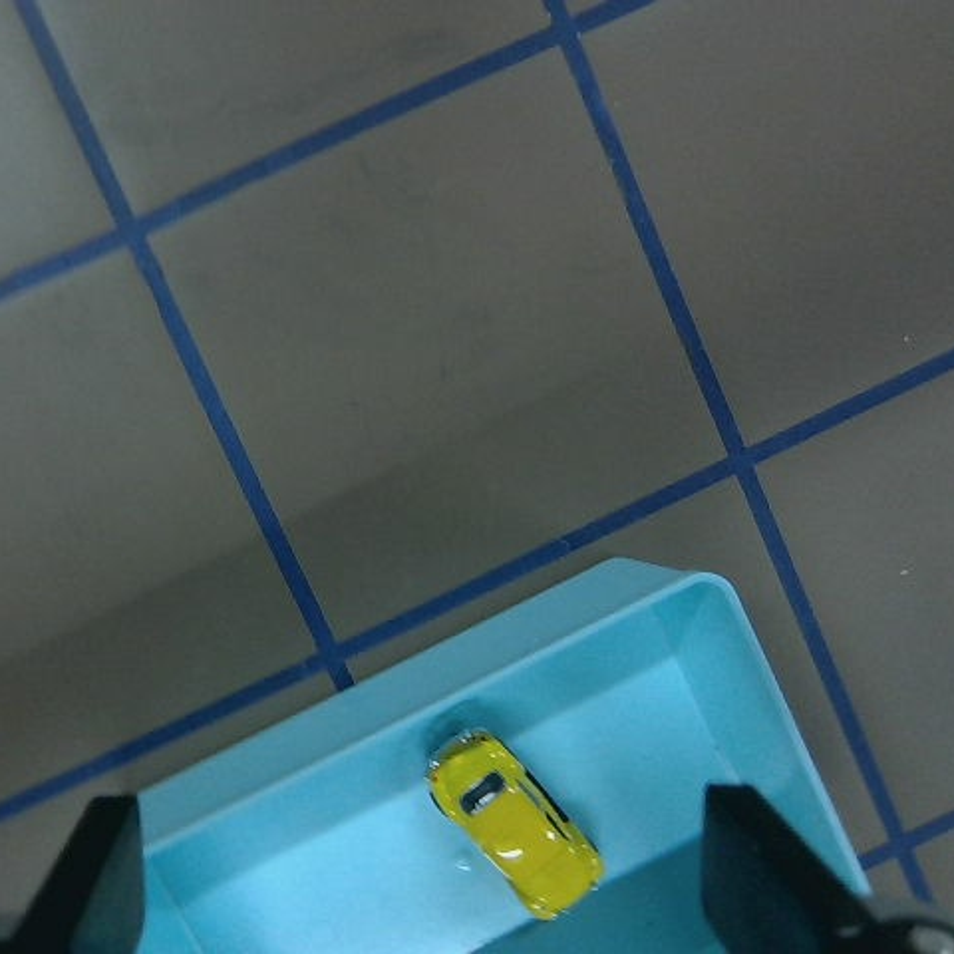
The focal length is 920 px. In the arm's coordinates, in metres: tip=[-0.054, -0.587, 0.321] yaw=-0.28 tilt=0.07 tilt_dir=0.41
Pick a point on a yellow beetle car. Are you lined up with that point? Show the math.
Yellow beetle car: pixel (487, 794)
Going straight down, the gripper lands at: (340, 559)
Offset right in the picture: about 0.069 m
Offset up in the picture: about -0.113 m
Picture right, in the arm's axes = (cos(yaw), sin(yaw)) = (cos(-0.28), sin(-0.28)) = (0.961, -0.276)
Picture up, in the arm's axes = (-sin(yaw), cos(yaw)) = (0.276, 0.961)
Move = offset right * picture right + offset up * picture up = 0.069 * (0.961, -0.276) + (-0.113) * (0.276, 0.961) = (0.035, -0.128) m
Target = tip + move = (-0.054, -0.587) + (0.035, -0.128) = (-0.019, -0.715) m
Length of the move = sqrt(0.035^2 + (-0.128)^2) = 0.133 m
Lined up (within 0.02 m)? 0.133 >= 0.02, so no
